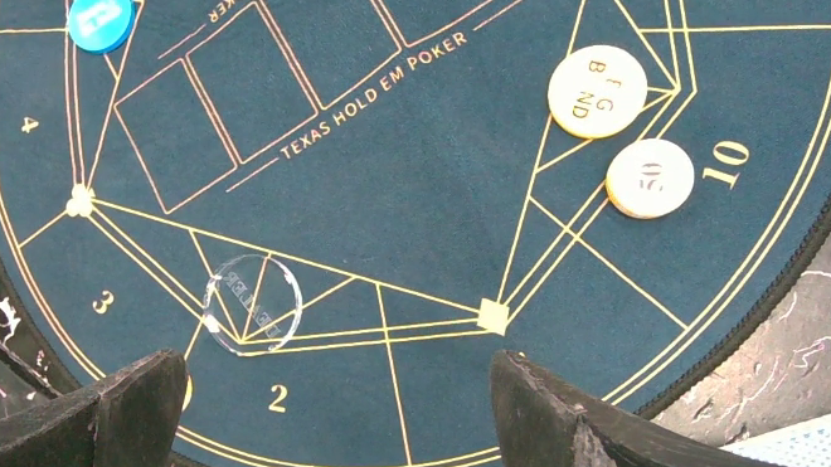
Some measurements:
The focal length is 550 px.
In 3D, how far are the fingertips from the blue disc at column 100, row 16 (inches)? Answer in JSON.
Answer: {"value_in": 14}
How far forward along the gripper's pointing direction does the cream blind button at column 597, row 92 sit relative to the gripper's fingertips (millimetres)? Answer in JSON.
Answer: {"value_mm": 191}
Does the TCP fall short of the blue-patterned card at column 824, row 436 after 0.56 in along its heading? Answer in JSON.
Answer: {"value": true}
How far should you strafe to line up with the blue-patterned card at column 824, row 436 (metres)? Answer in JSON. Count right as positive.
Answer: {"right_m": 0.24}
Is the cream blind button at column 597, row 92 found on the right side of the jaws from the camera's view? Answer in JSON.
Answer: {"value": true}
